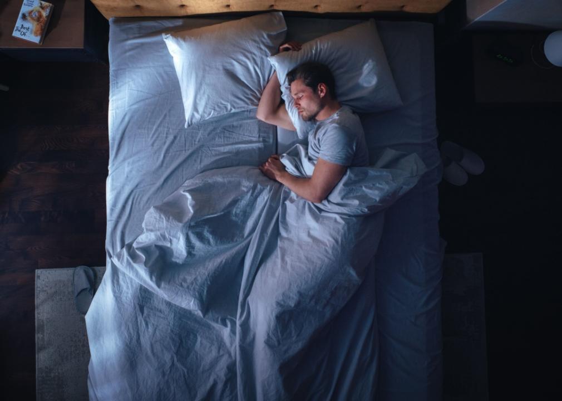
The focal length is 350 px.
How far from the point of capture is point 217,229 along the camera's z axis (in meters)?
1.45

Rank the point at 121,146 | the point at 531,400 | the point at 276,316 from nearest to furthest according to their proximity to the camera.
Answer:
the point at 276,316, the point at 121,146, the point at 531,400

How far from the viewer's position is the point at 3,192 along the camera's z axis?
2074 mm

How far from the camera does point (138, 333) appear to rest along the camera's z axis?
133cm

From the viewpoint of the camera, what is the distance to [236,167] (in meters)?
1.61

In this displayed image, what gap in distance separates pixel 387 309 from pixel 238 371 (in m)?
0.69

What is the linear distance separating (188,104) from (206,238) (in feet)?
2.13

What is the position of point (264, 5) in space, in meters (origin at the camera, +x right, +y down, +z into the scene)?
(-0.08, -0.93, 1.67)

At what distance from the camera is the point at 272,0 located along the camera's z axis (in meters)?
1.64

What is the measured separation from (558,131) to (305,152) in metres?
1.76

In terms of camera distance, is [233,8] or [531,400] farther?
[531,400]

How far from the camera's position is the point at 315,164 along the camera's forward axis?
155 centimetres

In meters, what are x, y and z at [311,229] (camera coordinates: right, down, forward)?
(0.12, 0.12, 1.43)

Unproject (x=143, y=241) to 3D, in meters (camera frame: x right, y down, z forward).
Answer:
(-0.56, 0.17, 1.43)

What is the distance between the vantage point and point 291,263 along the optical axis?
137 centimetres

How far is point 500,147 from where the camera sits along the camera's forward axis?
2189 mm

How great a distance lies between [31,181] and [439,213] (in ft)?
8.14

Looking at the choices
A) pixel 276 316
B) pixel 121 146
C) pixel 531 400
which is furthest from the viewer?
pixel 531 400

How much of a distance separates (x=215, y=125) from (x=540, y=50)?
177 centimetres

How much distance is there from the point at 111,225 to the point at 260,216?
71cm

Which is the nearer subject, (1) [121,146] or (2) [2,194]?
(1) [121,146]

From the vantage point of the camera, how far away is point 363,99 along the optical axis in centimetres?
162
